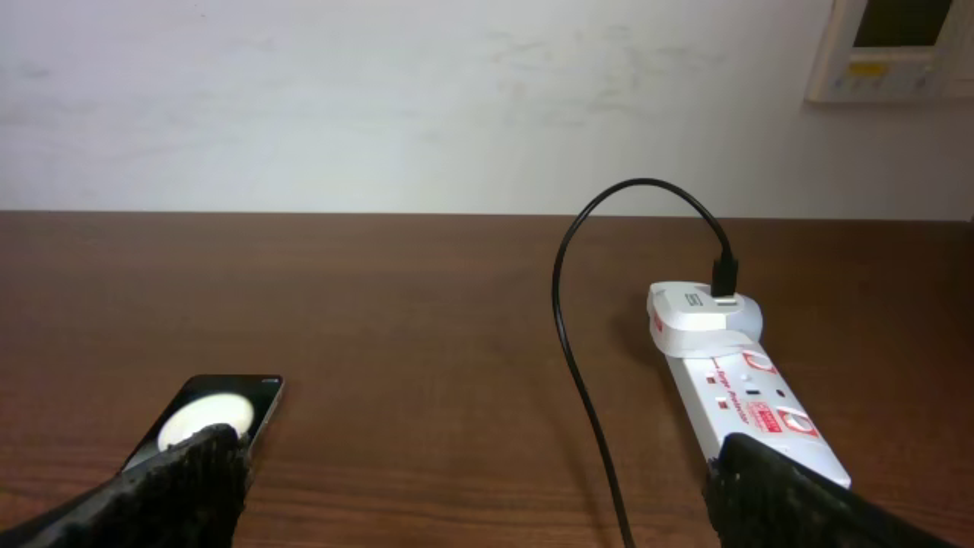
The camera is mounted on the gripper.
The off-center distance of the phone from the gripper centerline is 18.5 cm to the left.
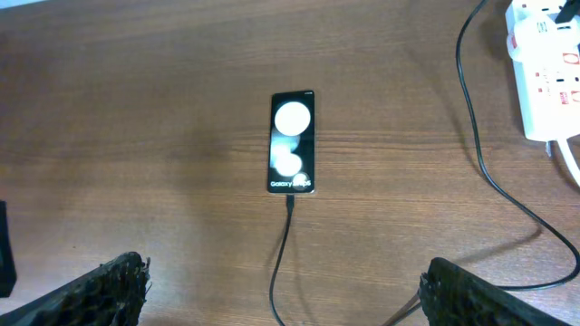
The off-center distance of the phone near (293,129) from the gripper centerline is 0.7 cm to the right.
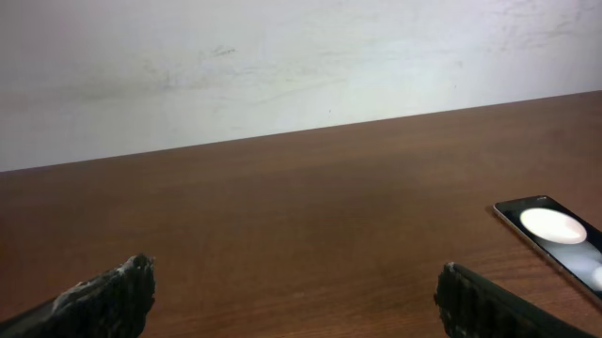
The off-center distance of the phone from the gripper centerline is 27.6 cm to the right.
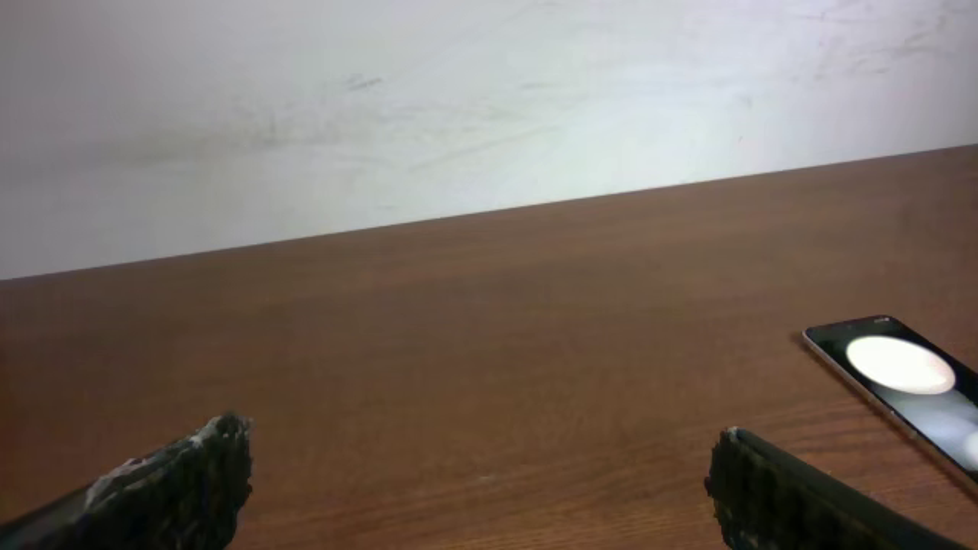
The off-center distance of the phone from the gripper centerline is 27.3 cm to the right.
